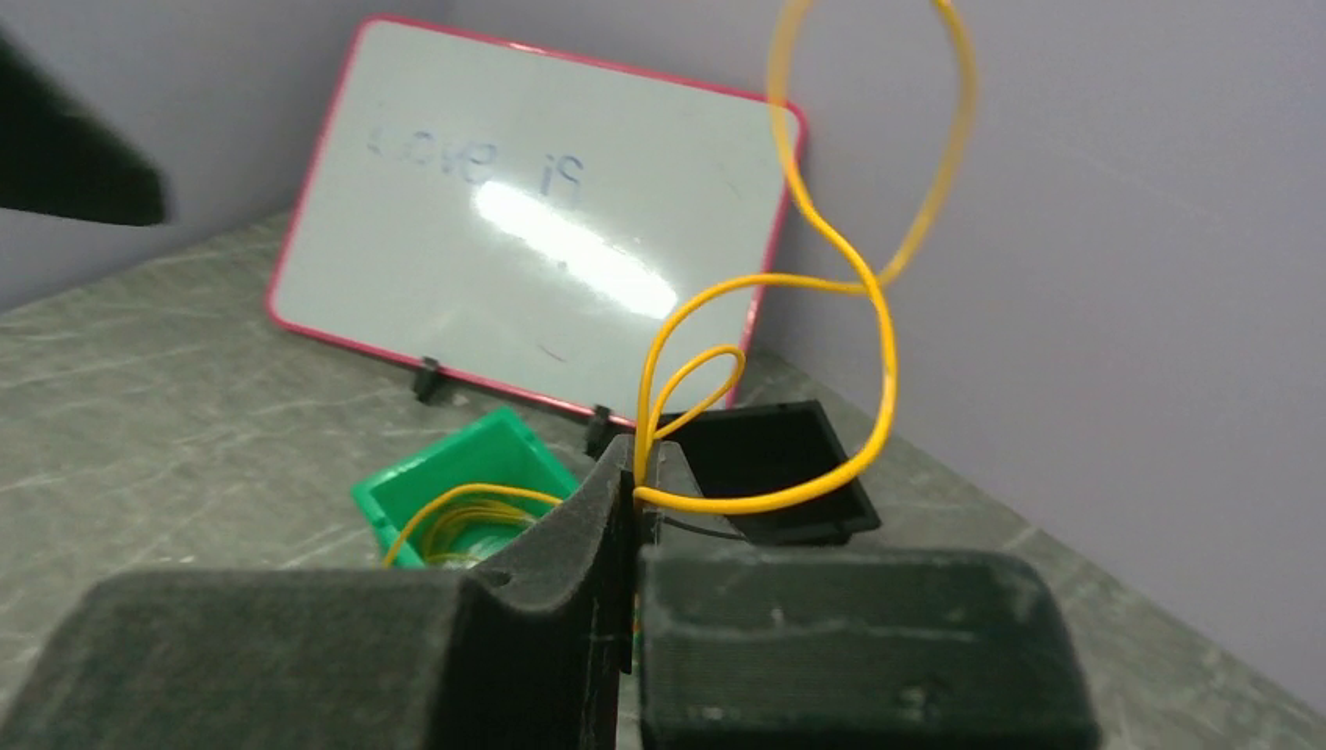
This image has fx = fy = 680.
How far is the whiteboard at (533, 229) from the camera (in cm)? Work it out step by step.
Real span ≈ 29.8 cm
Edge pixels: (489, 385), (582, 57)
Span in pixels = √((582 − 489)² + (385 − 57)²) = 341 px
Distance = focal length × real span ÷ span in pixels = 680 × 29.8 ÷ 341 = 59.4 cm
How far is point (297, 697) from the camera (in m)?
0.030
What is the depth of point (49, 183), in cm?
14.1
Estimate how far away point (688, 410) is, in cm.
54.7
